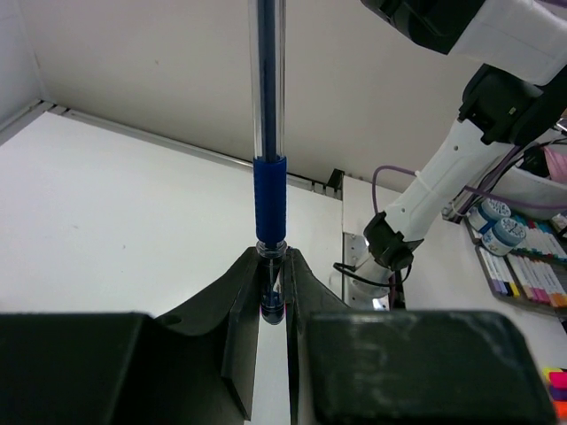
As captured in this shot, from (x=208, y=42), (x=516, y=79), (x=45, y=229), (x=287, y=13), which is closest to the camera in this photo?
(x=516, y=79)

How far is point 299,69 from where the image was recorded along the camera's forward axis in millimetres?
728

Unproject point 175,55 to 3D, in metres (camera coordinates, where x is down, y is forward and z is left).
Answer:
(-0.336, 0.736, 0.237)

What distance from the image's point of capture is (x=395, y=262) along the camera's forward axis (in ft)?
1.862

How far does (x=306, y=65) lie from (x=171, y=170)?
36.3 cm

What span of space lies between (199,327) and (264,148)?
5.3 centimetres

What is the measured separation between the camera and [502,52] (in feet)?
0.996

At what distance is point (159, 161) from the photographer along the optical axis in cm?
75.2

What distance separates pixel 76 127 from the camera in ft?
2.463

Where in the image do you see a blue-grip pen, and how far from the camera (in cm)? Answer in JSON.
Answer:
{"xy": [268, 199], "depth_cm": 11.1}

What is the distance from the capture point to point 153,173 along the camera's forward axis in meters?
0.723

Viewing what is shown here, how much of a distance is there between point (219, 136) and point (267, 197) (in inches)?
31.45

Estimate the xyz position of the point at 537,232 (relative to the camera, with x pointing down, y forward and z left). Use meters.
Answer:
(0.052, 0.919, -0.670)

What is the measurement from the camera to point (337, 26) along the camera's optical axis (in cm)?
66.0

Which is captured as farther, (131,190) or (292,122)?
(292,122)

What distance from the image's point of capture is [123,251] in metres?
0.581

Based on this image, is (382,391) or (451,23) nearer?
(382,391)

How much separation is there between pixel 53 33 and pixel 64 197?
381 millimetres
